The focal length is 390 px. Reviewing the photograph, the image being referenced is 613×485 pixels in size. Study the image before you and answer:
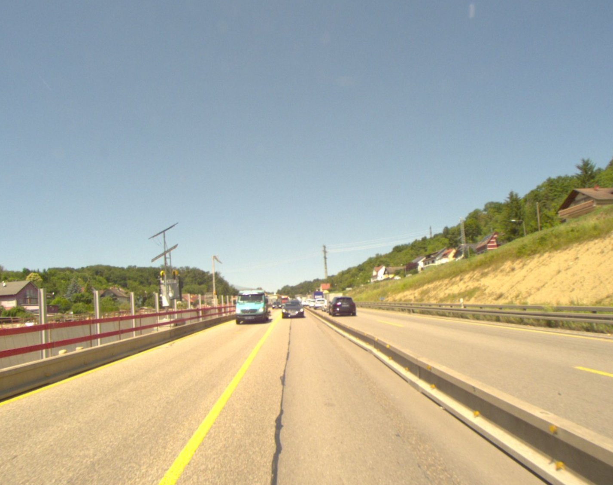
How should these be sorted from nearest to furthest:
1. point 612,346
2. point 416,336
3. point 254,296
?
point 612,346 < point 416,336 < point 254,296

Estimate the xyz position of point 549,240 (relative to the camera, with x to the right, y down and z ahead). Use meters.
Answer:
(19.33, 0.03, 32.57)

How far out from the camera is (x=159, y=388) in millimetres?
7249

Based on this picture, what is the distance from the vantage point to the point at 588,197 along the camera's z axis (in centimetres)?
7828

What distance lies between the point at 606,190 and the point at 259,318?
81119 millimetres

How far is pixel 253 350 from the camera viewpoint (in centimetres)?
1250

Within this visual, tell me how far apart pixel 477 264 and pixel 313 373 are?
3699cm

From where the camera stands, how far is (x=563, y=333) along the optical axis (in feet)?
47.0

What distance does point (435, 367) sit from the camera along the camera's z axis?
28.2ft

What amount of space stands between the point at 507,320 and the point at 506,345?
725 cm

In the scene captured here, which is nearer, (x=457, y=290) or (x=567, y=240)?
(x=567, y=240)

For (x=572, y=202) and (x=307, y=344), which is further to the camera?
(x=572, y=202)

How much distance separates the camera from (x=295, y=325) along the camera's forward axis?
2345 cm

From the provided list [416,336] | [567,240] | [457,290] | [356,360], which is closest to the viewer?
[356,360]

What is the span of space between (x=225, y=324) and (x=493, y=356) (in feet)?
64.4

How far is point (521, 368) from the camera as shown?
8352 mm

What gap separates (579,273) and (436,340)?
49.9 feet

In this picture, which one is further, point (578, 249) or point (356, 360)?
point (578, 249)

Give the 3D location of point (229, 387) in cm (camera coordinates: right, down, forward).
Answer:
(-150, 279, 715)

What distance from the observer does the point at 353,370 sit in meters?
8.59

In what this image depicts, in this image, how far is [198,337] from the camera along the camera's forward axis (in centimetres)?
1769

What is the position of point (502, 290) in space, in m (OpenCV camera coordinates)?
(14.68, 3.71, 29.97)

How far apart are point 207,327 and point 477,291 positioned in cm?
2289
